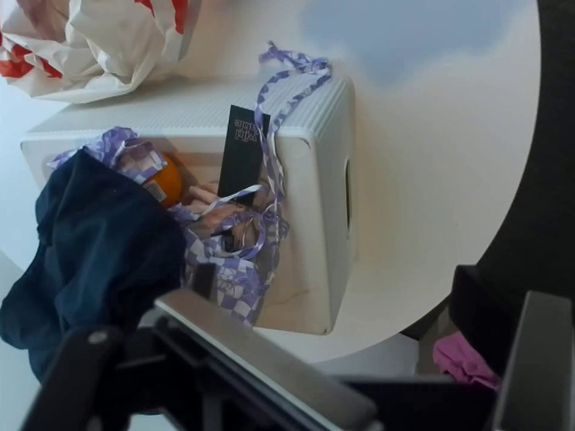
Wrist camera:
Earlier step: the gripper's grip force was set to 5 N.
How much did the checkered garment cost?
I can't tell its price from the photo.
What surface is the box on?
It is on a white, rounded tabletop.
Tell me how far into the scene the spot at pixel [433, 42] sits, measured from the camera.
Its depth is about 48.1 cm.
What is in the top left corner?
A crumpled white and red bag
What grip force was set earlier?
The grip force was set to 5 N.
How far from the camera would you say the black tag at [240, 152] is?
Around 41.7 cm.
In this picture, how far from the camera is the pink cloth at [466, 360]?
Around 127.7 cm.
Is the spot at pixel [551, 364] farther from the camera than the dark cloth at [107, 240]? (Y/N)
N.
